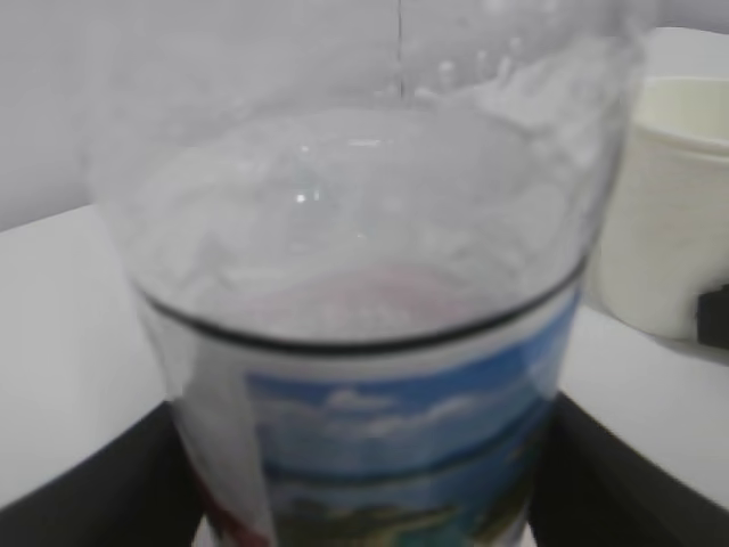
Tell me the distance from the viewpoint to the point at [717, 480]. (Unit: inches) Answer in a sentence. The distance between the lens and the point at [717, 480] is 6.6 in.
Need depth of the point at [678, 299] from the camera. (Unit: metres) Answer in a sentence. The distance from the camera to the point at [678, 299] is 0.219 m.
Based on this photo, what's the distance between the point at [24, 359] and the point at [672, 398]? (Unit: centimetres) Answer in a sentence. The point at [24, 359] and the point at [672, 398] are 24.4 cm apart.
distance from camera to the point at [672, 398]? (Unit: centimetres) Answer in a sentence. Looking through the camera, the point at [672, 398] is about 19.7 cm away.
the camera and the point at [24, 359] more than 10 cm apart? yep
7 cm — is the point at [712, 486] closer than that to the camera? nope
